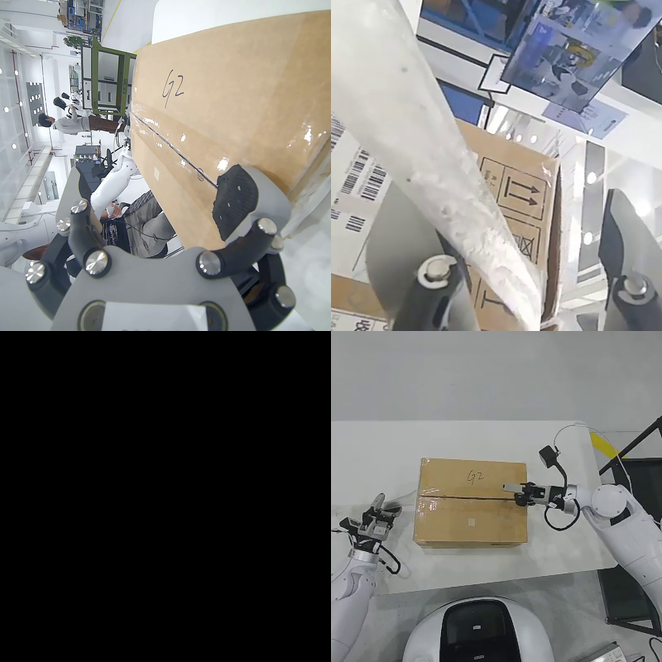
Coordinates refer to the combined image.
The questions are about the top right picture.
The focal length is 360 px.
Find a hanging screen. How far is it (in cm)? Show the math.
Pixel: (596, 22)
Opposite edges: (541, 0), (630, 54)
Span in the image = sqrt((630 - 541)^2 + (54 - 0)^2) = 104 px
True span ≈ 77.3 cm
Distance = focal length * true span / span in the image = 360 * 77.3 / 104 = 267.6 cm
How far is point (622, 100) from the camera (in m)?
3.92
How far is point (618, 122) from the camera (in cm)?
413.0
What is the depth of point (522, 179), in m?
0.26
